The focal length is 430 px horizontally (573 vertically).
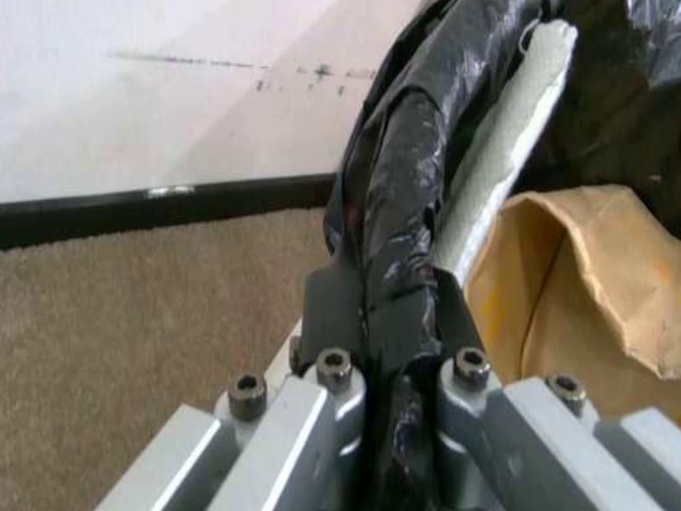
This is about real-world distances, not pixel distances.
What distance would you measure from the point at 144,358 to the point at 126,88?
219mm

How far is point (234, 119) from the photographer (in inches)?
19.72

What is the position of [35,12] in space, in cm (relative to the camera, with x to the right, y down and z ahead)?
(-24.0, -14.3, 33.6)

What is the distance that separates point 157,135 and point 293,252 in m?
0.244

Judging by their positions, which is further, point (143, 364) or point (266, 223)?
point (266, 223)

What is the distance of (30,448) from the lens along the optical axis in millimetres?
403

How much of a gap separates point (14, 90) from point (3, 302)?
0.574 feet

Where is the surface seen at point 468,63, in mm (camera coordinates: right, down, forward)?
(40, -45, 135)

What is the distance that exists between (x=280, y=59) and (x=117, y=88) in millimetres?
166

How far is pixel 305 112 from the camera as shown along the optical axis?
1.811ft

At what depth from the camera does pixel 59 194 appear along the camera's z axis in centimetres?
45.6

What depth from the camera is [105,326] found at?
1.564ft

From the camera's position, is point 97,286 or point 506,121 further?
point 97,286

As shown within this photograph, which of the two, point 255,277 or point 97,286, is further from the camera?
point 255,277

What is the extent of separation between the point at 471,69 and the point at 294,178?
51.2 centimetres

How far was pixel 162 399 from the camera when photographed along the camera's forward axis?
474 millimetres

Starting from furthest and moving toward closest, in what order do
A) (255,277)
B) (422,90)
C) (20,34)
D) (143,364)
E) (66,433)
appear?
(255,277), (143,364), (66,433), (20,34), (422,90)

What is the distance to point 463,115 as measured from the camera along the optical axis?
13.5 centimetres

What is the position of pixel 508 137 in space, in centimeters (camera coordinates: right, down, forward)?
(5.3, -2.8, 13.8)

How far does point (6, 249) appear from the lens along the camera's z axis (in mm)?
458

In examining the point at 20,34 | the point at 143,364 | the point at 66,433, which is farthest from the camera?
the point at 143,364

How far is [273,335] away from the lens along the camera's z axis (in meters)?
0.573

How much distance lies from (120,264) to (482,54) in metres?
0.487
